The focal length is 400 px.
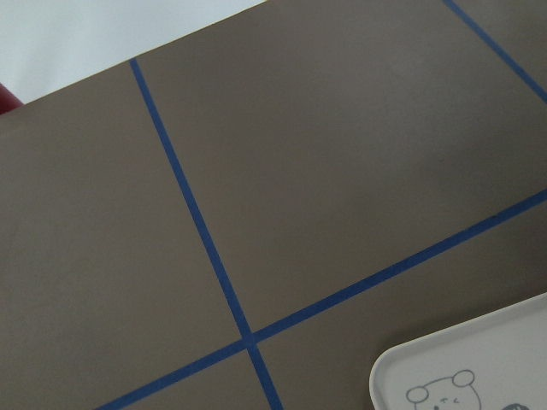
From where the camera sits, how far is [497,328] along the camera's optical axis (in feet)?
1.137

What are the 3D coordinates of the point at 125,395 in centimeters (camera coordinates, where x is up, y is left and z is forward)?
(-17.2, 13.5, 36.1)

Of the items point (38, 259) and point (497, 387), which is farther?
point (38, 259)

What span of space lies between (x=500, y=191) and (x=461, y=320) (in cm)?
13.8

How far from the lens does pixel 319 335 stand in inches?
14.30

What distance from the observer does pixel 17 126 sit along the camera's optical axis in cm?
50.3

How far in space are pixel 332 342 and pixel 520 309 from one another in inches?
6.55

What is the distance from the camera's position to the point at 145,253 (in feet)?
1.362

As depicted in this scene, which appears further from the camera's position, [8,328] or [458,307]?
[8,328]

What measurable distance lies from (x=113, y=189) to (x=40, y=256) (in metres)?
0.104

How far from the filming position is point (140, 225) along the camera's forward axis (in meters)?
0.428

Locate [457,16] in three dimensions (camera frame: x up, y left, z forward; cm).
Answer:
(23.8, -22.9, 49.4)

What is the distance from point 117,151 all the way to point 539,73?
494 millimetres

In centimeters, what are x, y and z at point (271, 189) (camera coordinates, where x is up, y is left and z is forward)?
(2.0, 0.3, 42.8)

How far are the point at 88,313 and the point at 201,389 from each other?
13.8 centimetres

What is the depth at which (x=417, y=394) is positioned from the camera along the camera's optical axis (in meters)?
0.334

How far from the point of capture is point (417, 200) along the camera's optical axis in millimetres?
404

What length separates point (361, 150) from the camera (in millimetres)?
435

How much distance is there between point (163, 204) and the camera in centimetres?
43.5

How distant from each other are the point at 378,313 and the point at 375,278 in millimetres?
32

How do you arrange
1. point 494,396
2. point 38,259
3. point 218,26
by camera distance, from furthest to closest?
point 218,26 > point 38,259 > point 494,396

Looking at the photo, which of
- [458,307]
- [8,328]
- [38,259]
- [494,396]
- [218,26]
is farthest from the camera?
[218,26]

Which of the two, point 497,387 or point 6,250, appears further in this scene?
point 6,250
